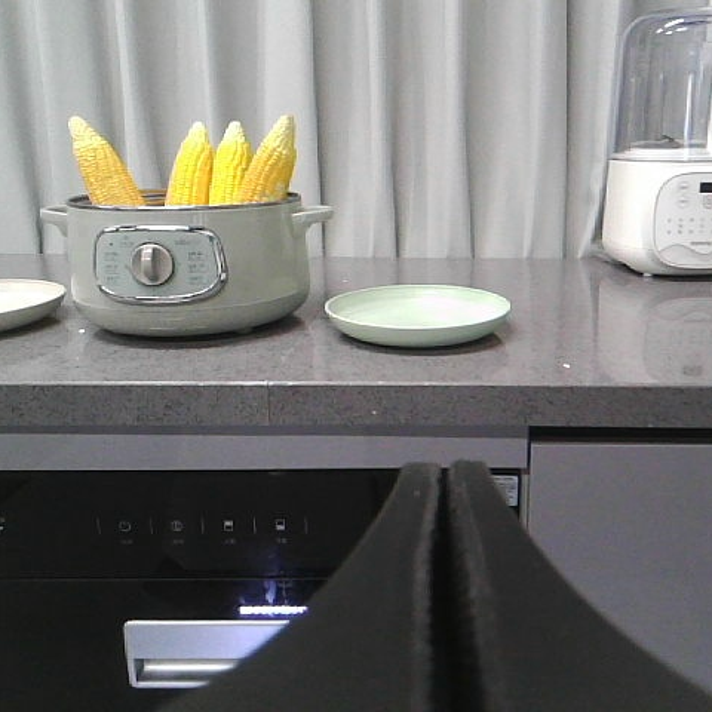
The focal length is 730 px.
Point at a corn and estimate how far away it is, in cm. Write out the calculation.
Position in the image: (109, 181)
Endpoints: (82, 173), (118, 155)
Span in the image = √((118 - 82)² + (173 - 155)²) = 40 px
True span ≈ 4.1 cm
Depth = focal length · true span / span in the image = 730 · 4.1 / 40 = 74.8 cm
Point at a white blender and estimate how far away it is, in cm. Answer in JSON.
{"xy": [681, 200], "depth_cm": 100.8}
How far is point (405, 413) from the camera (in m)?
0.64
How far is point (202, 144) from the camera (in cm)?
88.0
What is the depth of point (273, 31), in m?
1.15
